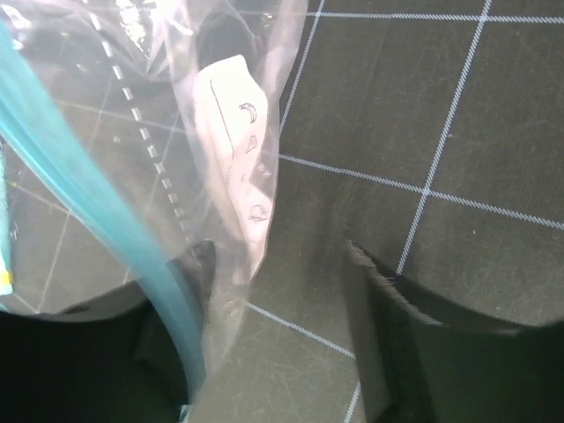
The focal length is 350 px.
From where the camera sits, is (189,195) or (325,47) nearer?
(325,47)

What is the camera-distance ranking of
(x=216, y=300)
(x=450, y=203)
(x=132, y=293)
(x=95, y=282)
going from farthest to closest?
(x=95, y=282)
(x=216, y=300)
(x=450, y=203)
(x=132, y=293)

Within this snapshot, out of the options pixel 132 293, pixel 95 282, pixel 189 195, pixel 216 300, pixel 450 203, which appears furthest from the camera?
pixel 95 282

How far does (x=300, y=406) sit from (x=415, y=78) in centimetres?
22.0

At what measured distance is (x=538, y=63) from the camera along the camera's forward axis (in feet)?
0.61

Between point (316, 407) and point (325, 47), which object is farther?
point (325, 47)

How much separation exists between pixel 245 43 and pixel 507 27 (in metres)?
0.18

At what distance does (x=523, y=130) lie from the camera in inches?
7.28

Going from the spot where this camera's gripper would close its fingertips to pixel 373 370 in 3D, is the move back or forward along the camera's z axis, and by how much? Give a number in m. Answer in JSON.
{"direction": "back", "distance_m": 0.052}

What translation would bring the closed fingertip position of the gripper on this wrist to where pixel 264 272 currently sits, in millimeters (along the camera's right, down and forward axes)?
(-10, 25, 94)

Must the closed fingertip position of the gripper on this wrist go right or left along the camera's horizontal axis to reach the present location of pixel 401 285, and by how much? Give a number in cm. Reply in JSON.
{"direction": "right", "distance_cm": 3.6}

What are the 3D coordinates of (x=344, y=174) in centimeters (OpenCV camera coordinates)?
(4.0, -2.4, 22.6)

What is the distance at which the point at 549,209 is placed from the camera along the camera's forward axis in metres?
0.18

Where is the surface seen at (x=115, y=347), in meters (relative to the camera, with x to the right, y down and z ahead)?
(-0.030, 0.024, 0.061)

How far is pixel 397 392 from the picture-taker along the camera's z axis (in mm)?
78

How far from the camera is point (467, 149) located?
19.6 cm

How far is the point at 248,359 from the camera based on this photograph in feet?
0.79

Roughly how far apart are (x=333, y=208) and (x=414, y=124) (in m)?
0.07

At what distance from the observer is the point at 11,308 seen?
0.37 meters

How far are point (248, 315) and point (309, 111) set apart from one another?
0.494ft

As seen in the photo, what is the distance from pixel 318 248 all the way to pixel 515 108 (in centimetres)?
13.8

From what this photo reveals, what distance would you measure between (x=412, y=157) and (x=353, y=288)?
4.60 inches

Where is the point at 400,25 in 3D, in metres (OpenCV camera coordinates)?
(0.076, -0.120, 0.222)

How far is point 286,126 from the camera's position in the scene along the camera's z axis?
249mm

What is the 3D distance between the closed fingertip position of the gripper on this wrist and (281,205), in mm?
97

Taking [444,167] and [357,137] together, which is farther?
[357,137]

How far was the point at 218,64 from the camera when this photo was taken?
0.28 metres
